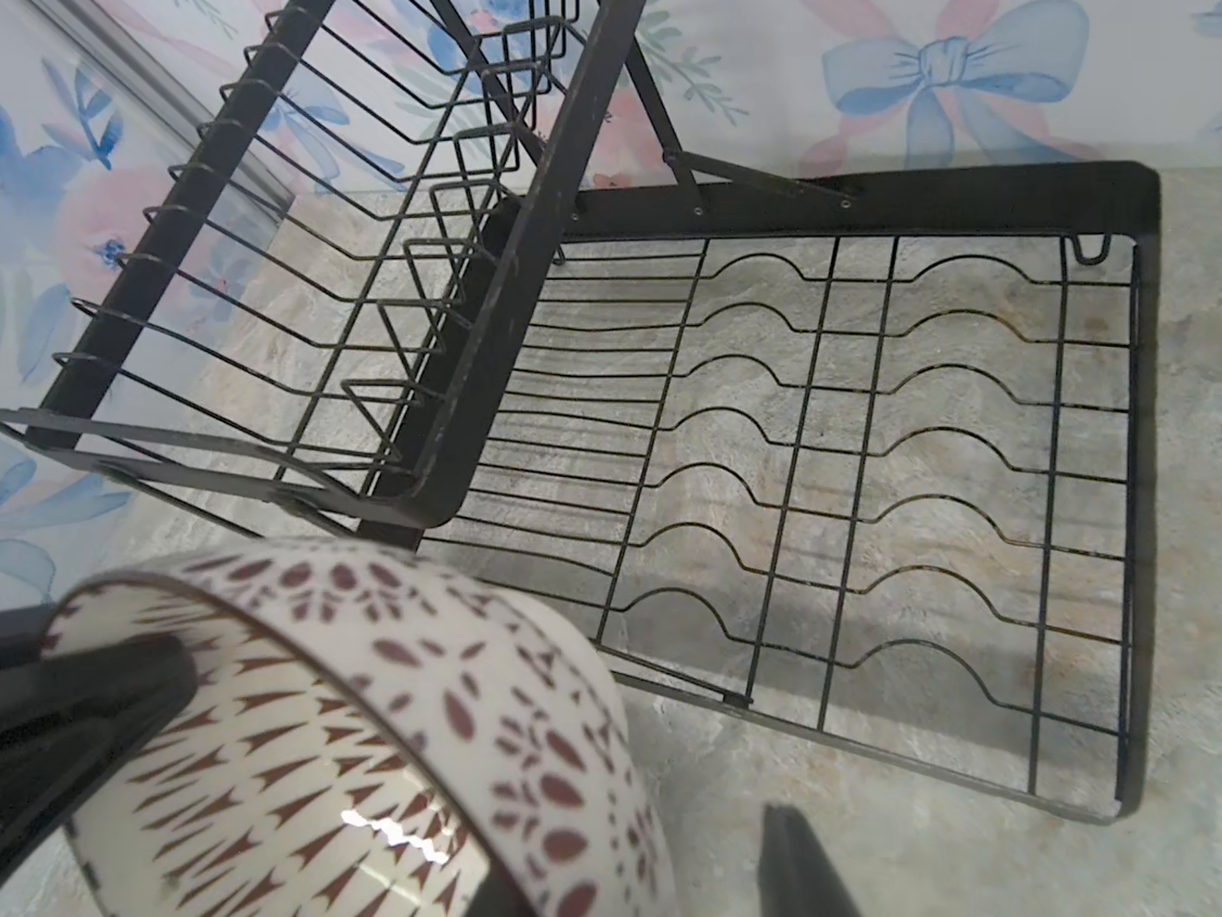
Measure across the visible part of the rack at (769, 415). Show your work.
True size: about 48.7 cm
Edges: (226, 93), (1153, 452)
Size in pixels = sqrt((1153 - 226)^2 + (452 - 93)^2) = 994 px
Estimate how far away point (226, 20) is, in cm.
58.2
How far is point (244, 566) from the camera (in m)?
0.10
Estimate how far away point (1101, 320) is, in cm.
40.3
